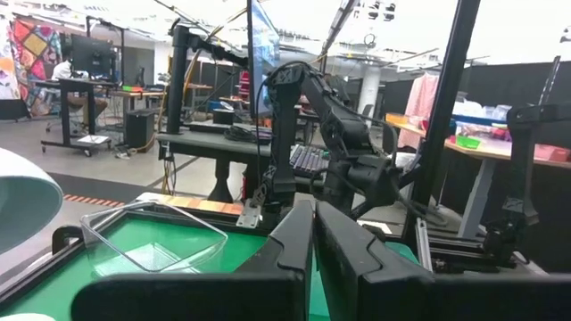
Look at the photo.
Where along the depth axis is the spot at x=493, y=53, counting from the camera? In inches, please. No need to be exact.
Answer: The depth is 131in.
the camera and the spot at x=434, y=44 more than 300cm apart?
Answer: yep
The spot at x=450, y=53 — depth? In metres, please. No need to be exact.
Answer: 0.61m from the camera.
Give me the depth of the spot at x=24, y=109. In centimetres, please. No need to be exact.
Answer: Looks like 456cm.
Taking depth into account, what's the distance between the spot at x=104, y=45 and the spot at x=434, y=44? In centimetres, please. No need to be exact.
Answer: 461cm
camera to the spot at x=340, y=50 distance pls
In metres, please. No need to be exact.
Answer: I'd estimate 4.65m.
